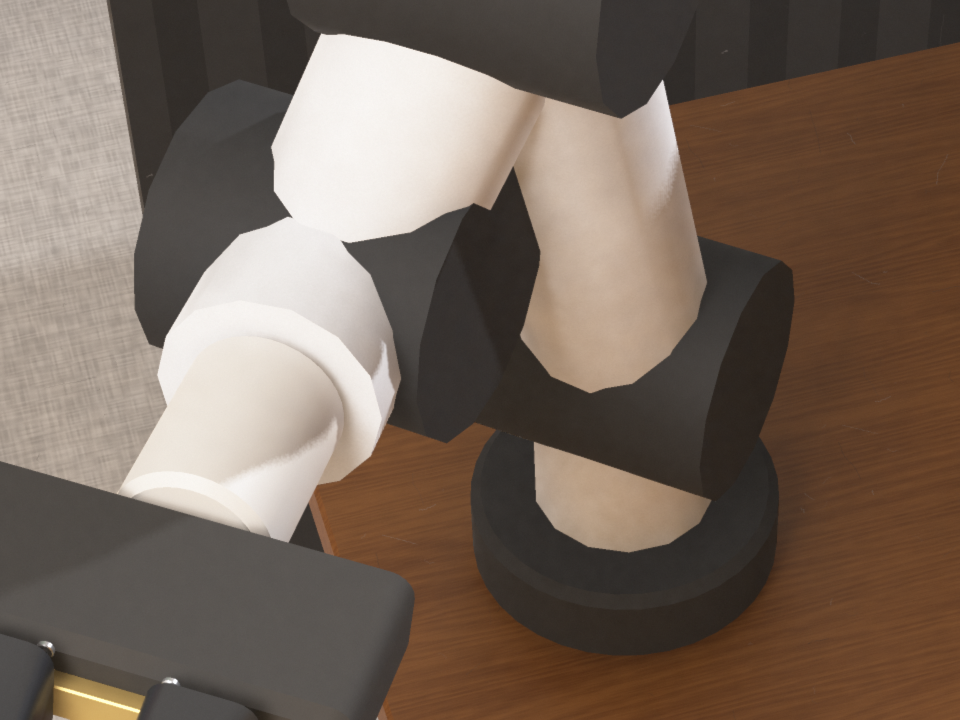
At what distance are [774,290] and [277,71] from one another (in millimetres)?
620

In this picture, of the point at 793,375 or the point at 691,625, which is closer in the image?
the point at 691,625

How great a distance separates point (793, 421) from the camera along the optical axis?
116.4cm

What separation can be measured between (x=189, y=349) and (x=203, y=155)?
2.57 inches

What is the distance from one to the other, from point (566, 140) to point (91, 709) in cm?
22.9

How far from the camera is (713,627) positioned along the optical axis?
1082 millimetres

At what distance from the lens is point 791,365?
1.185m

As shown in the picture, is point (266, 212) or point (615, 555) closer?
point (266, 212)

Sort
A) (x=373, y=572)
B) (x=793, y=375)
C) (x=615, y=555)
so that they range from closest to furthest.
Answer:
(x=373, y=572)
(x=615, y=555)
(x=793, y=375)

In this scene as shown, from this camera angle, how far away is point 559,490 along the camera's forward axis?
106.6 centimetres

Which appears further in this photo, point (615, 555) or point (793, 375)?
point (793, 375)

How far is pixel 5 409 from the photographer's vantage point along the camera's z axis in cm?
212.1

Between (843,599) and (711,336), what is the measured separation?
15.9 centimetres

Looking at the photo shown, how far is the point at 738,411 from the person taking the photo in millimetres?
1027

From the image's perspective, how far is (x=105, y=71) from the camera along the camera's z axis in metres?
2.381

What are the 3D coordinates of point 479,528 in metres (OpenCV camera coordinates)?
(0.000, 0.063, 1.089)

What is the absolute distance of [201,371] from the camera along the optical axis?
0.822 m

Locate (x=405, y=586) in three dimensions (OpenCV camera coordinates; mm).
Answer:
(-20, 60, 771)

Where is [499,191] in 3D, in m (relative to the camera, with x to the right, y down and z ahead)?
(0.006, -0.050, 0.859)

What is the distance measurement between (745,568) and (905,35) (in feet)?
2.292

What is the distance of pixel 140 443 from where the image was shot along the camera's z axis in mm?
2092

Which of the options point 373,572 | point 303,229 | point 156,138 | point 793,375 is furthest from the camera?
point 156,138

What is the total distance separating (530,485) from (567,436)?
0.079 m
